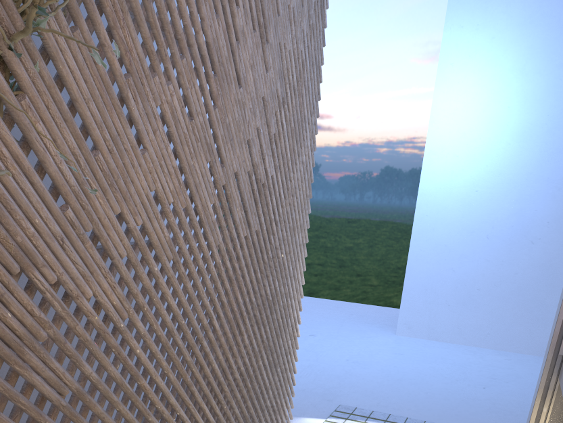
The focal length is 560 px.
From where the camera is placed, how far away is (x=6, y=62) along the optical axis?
1581 mm

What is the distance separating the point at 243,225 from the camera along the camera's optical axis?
327cm

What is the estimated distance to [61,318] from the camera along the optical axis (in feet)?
5.83

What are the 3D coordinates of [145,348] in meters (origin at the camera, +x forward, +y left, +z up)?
(2.31, 0.57, -0.54)

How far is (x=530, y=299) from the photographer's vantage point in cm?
831

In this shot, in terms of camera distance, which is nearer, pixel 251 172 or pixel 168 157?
pixel 168 157

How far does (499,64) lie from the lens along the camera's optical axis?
28.4ft

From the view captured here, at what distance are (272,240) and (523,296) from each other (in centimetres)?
582

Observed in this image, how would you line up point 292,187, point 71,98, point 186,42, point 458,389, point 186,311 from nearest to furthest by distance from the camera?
point 71,98 → point 186,311 → point 186,42 → point 292,187 → point 458,389

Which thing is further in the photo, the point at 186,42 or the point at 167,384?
the point at 186,42

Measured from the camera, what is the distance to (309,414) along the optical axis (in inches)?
202

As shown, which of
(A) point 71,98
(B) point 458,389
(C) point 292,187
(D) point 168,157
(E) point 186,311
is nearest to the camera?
(A) point 71,98

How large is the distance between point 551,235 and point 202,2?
699cm

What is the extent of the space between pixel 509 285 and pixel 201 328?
668 centimetres

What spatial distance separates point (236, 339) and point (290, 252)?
1220 mm

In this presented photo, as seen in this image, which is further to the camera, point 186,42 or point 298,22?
point 298,22

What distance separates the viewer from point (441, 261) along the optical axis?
8.80 meters

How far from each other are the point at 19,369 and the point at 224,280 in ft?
5.26

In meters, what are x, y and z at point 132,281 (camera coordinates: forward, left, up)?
(2.09, 0.54, -0.24)

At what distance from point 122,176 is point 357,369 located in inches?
211

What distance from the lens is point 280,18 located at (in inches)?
146

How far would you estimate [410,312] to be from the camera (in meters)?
8.94

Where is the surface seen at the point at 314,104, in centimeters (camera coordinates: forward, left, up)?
(470, -24, 71)
